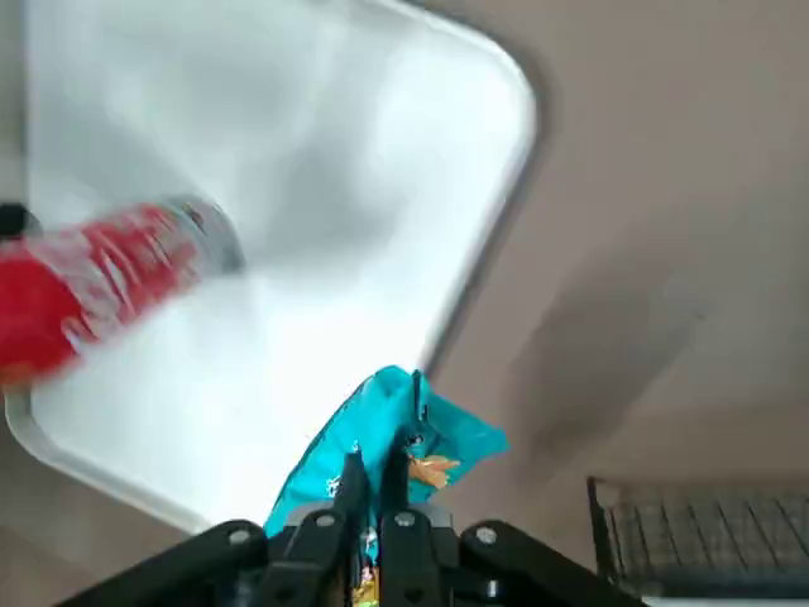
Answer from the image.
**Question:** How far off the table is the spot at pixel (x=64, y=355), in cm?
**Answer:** 11.0cm

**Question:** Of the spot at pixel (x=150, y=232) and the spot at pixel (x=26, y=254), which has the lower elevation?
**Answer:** the spot at pixel (x=150, y=232)

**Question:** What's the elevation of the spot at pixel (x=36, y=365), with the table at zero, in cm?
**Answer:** 12.0cm

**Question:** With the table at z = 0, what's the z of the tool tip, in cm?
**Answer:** 12.3cm

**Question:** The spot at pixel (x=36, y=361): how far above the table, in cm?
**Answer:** 12.0cm

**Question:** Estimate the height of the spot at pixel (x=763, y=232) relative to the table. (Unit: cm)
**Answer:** 0.0cm

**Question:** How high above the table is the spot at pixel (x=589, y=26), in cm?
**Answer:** 0.0cm

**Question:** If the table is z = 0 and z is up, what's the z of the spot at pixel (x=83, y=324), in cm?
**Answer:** 10.1cm

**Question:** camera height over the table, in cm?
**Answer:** 24.1cm

